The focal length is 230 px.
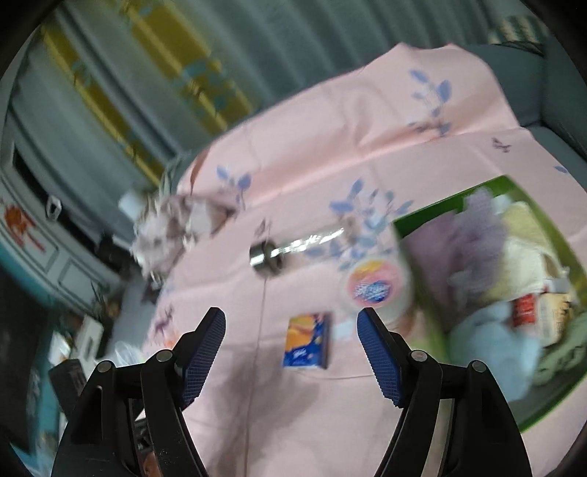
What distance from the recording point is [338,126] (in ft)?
1.559

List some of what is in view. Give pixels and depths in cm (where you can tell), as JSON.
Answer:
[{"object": "mauve knitted cloth", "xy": [433, 253], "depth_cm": 20.9}, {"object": "green box", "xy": [551, 233]}, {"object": "cream towel", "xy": [525, 250]}, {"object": "pale blue plush toy", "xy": [495, 349]}, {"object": "clear glass jar", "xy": [294, 246]}]

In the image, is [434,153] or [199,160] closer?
[434,153]

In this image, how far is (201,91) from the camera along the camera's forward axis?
2.408ft

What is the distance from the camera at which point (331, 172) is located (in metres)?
0.538

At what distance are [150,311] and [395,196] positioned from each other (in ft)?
5.602

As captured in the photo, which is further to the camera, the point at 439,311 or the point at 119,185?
the point at 119,185

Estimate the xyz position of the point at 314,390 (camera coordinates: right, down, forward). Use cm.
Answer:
(2.9, 17.1, 24.3)

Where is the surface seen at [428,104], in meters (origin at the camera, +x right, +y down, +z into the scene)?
(0.309, -0.335, 0.363)

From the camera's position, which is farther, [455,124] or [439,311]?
[455,124]

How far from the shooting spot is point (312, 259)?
15.27 inches

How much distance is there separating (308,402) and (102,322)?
2.329 metres

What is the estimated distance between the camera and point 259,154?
0.553m

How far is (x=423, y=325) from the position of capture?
8.75 inches

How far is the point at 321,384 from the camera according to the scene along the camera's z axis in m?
0.244

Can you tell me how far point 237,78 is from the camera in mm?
739

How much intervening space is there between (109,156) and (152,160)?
0.350 m

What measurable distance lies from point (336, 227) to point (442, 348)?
28.5cm
